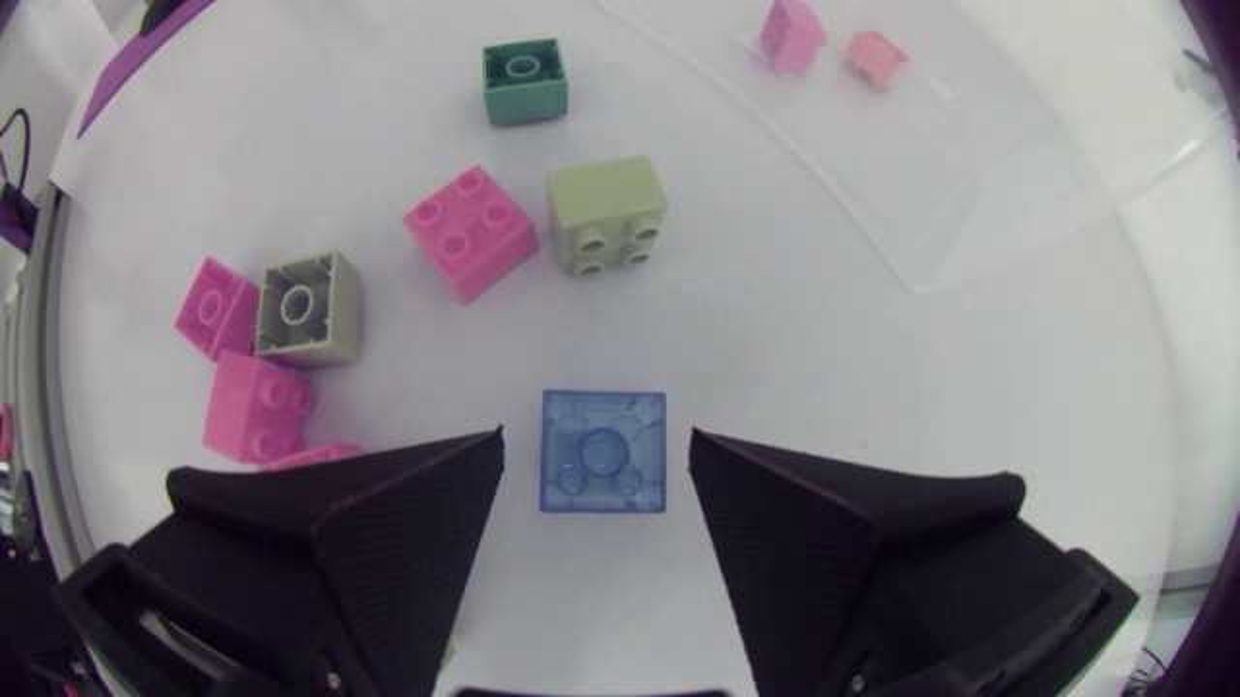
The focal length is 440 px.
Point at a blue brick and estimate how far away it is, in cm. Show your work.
Position in the image: (605, 426)
Endpoints: (543, 452), (665, 452)
Apparent size = 665 − 543 = 122 px
Real size ≈ 3.1 cm
Depth = focal length × real size ÷ apparent size = 440 × 3.1 ÷ 122 = 11.2 cm
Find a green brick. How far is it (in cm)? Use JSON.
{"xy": [524, 66], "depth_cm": 15.4}
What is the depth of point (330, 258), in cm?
11.9
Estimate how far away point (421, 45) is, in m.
0.182
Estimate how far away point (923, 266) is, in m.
0.158
